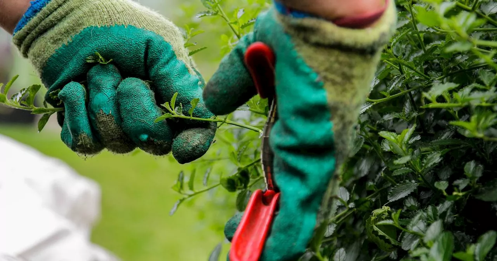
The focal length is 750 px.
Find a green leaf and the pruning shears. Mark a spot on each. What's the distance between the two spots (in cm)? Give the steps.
Green leaf: at (441, 89), depth: about 46.0 cm
Pruning shears: at (271, 194), depth: about 48.3 cm
Gap in the image plane: about 12.3 cm
Depth gap = 48.3 - 46.0 = 2.3 cm
Total distance = sqrt(gap in the image plane^2 + depth gap^2) = sqrt(12.3^2 + 2.3^2) = 12.5 cm
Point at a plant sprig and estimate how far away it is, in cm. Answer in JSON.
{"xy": [193, 103], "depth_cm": 55.8}
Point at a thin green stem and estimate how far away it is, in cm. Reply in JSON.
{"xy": [218, 120], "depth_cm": 58.5}
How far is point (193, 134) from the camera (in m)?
0.572
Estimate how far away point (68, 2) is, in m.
0.618
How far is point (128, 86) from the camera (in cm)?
58.2
